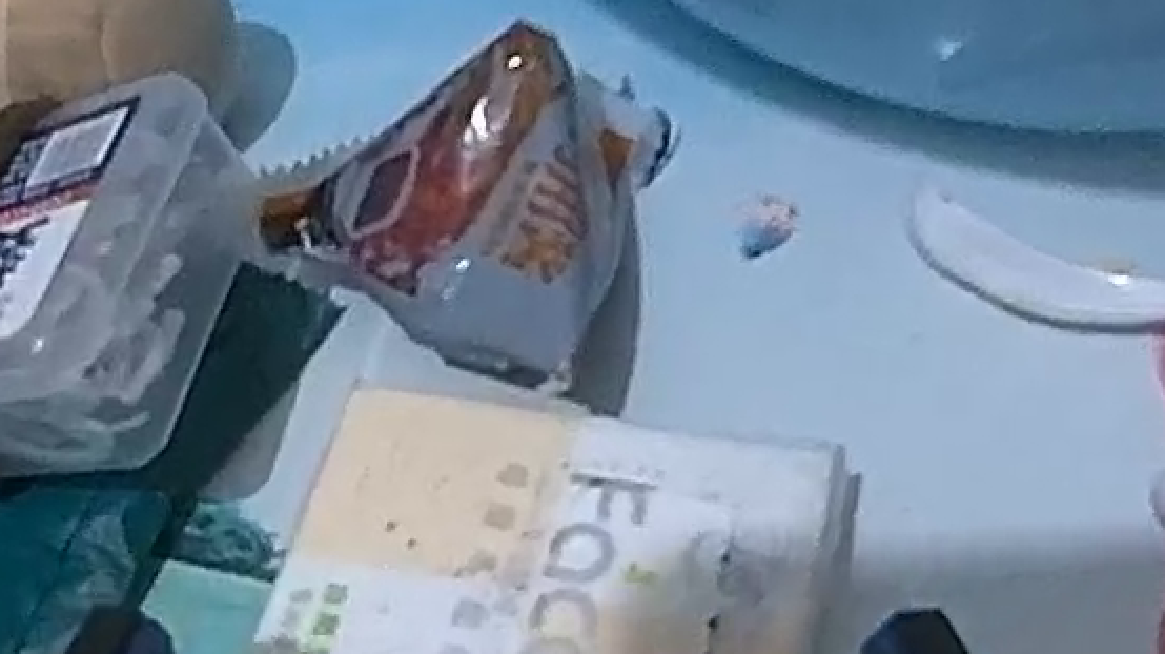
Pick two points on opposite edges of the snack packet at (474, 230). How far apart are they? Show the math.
Actual span ≈ 4.4 cm
Edge pixels: (413, 338), (571, 63)
Span in the image = √((571 - 413)² + (338 - 63)²) = 317 px
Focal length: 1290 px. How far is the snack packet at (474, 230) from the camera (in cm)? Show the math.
Depth = focal length · actual span / span in the image = 1290 · 4.4 / 317 = 17.9 cm
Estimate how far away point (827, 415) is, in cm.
17.4
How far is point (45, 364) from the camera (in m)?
0.147
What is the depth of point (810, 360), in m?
0.179
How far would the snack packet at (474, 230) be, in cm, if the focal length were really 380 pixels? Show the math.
Depth = focal length · actual span / span in the image = 380 · 4.4 / 317 = 5.3 cm
